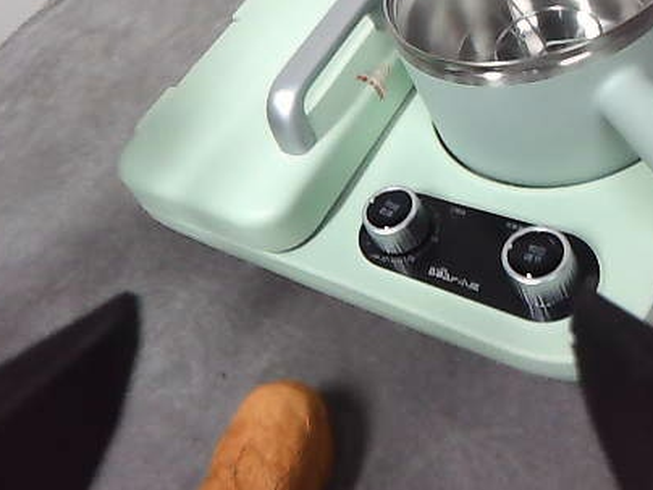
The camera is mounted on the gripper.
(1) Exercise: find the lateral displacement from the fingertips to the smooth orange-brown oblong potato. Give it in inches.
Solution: 1.7 to the left
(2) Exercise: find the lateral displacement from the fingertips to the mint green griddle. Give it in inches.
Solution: 3.7 to the left
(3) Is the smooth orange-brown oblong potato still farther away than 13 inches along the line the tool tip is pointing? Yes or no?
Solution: No
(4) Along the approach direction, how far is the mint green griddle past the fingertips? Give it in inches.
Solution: 12.4
